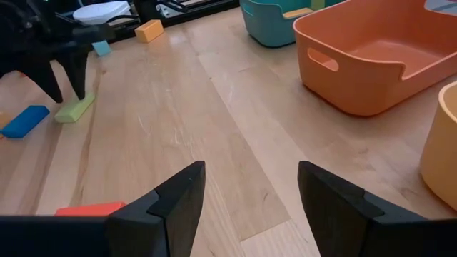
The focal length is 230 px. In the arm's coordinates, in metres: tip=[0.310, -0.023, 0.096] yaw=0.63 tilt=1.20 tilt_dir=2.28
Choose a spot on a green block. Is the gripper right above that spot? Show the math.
Green block: pixel (75, 108)
Spot straight below the gripper: (272, 252)
Error right in the picture: about -0.266 m
Error up in the picture: about 0.212 m
Picture right, in the arm's axes = (cos(yaw), sin(yaw)) = (cos(0.63), sin(0.63)) = (0.808, 0.589)
Picture up, in the arm's axes = (-sin(yaw), cos(yaw)) = (-0.589, 0.808)
Move = error right * picture right + error up * picture up = -0.266 * (0.808, 0.589) + 0.212 * (-0.589, 0.808) = (-0.340, 0.015) m
Target = tip + move = (0.310, -0.023) + (-0.340, 0.015) = (-0.030, -0.008) m
Distance to move = sqrt((-0.340)^2 + 0.015^2) = 0.340 m
Lined up (within 0.02 m)? 0.340 >= 0.02, so no
